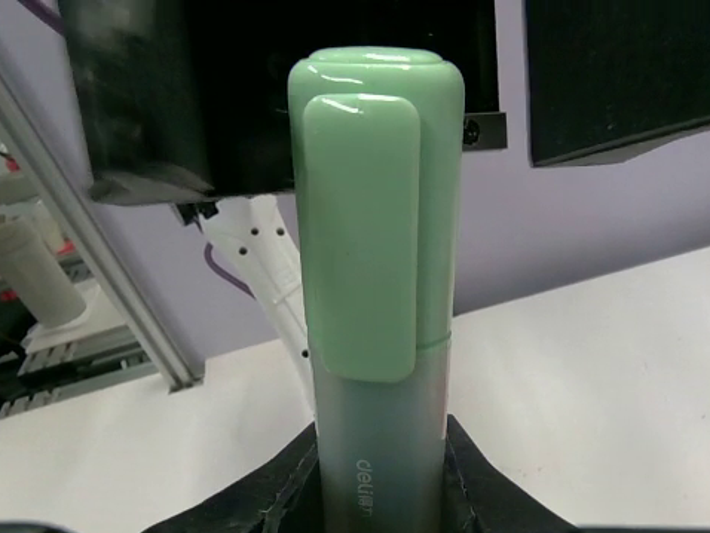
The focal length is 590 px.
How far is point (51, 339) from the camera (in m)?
0.979
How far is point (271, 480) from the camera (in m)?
0.098
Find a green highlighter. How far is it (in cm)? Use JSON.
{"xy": [375, 110], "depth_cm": 7.7}
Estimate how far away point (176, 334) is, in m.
0.775
